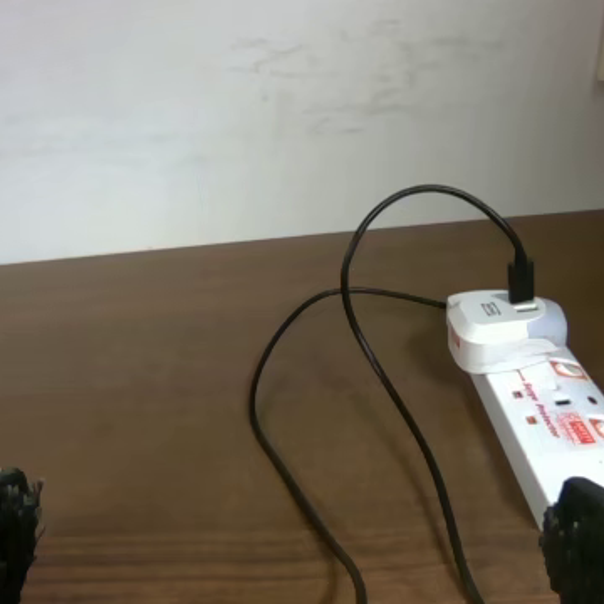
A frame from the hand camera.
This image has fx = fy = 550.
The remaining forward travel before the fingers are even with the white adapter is 16.4 cm.
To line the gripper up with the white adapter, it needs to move 14.5 cm right.
